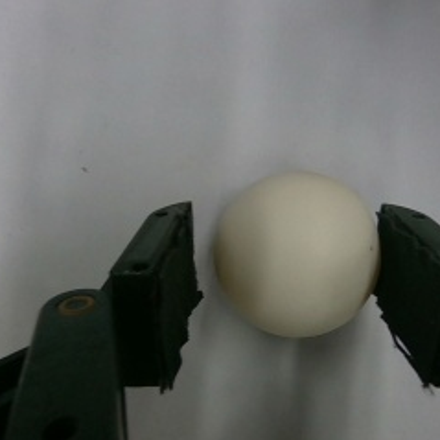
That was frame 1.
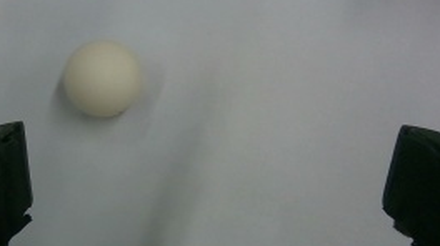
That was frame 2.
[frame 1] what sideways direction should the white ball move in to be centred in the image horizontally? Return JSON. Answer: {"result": "left"}
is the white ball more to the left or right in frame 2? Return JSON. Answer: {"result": "left"}
